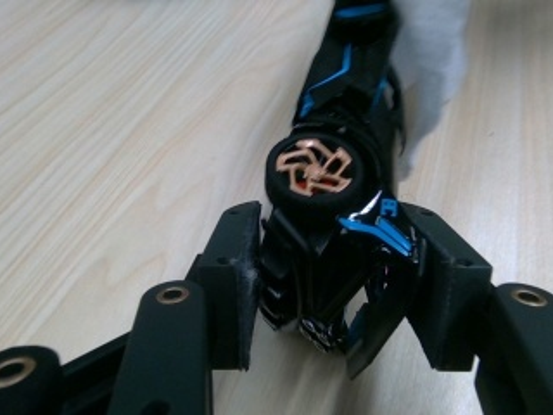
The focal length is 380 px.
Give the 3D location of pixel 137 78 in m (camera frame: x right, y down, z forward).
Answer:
(-0.081, -0.075, 0.222)

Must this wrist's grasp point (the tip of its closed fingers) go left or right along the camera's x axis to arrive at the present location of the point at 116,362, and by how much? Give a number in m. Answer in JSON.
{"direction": "left", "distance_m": 0.042}

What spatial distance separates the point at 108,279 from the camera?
148mm

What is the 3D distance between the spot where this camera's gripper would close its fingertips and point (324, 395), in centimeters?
5.2

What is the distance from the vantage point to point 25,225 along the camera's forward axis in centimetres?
16.7

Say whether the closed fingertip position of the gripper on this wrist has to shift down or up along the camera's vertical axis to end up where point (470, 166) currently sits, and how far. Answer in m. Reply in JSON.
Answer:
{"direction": "up", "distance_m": 0.026}

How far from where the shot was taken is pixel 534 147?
16.6 centimetres

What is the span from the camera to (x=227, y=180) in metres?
0.17

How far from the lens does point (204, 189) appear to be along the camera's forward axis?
0.17 meters

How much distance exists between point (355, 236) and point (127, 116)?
0.17 m

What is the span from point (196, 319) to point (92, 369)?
0.061 feet

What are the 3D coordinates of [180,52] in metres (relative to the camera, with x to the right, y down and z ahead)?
(-0.059, -0.096, 0.234)

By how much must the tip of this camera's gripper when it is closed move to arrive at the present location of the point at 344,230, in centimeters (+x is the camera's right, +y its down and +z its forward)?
(-0.1, -0.3, -3.6)

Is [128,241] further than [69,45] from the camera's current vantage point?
No

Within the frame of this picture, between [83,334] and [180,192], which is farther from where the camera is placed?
[180,192]

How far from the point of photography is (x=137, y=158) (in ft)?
0.60

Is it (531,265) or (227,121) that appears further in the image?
(227,121)

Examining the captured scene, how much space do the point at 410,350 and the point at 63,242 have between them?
0.14 metres

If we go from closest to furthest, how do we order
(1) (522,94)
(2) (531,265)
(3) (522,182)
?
(2) (531,265) < (3) (522,182) < (1) (522,94)

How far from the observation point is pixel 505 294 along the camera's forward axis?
0.212 feet

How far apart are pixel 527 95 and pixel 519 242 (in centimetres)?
9.2

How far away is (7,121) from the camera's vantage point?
0.684 feet

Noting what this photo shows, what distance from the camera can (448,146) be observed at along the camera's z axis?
172 millimetres

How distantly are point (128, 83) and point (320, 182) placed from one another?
0.596 feet

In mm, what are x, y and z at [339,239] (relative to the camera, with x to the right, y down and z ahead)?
(13, 7, 78)

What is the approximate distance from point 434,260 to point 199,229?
105mm

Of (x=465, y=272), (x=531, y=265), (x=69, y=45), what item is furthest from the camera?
(x=69, y=45)
